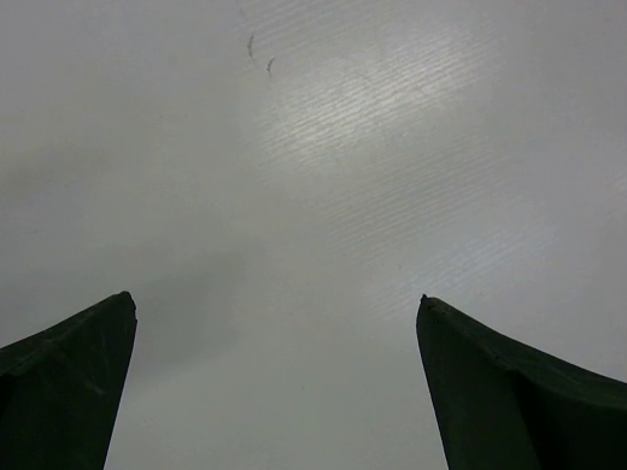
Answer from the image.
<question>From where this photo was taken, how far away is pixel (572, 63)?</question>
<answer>Around 13.9 in.</answer>
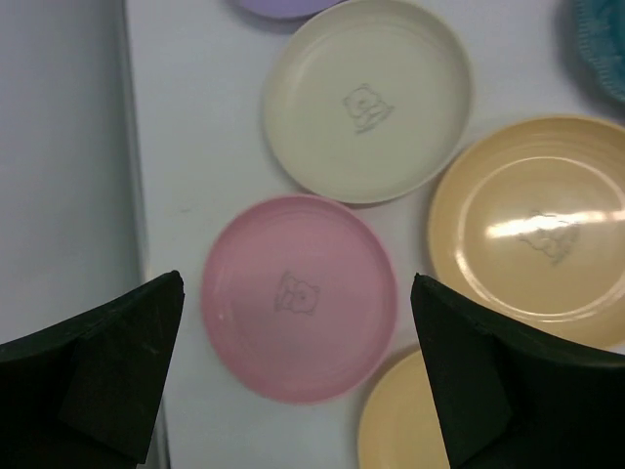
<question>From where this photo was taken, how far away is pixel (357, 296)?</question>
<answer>Around 14.5 in.</answer>
